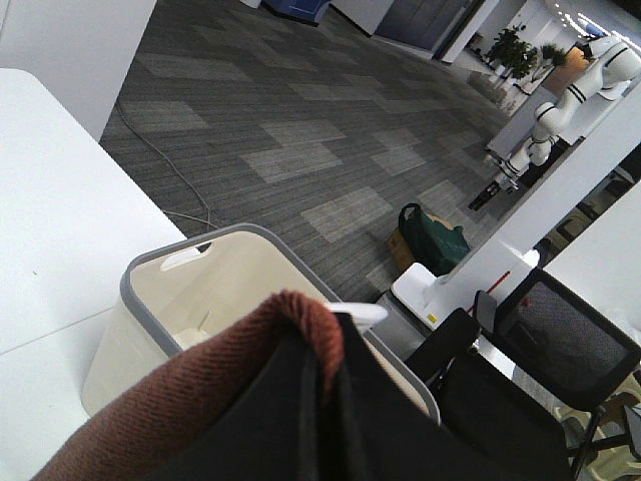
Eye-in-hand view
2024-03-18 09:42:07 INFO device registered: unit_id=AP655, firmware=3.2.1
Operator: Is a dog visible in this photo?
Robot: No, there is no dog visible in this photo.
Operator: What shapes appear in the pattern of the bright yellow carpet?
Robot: The carpet is not bright yellow; it is grey, with lighter and darker rectangular patches.
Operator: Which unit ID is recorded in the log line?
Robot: AP655
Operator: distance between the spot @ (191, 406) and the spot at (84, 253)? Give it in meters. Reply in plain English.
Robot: The distance is about 0.74 m.
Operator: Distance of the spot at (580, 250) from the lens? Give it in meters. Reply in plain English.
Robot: 3.24 m, roughly.
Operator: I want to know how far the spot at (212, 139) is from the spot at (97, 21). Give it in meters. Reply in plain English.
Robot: It comes to 1.64 m.
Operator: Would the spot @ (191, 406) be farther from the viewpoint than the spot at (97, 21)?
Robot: no
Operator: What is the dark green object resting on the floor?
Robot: A bag
